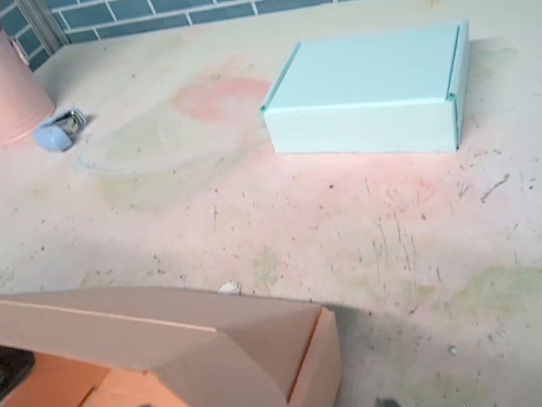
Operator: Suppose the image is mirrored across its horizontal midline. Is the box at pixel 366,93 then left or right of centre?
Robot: right
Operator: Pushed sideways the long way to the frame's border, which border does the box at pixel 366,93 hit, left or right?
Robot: left
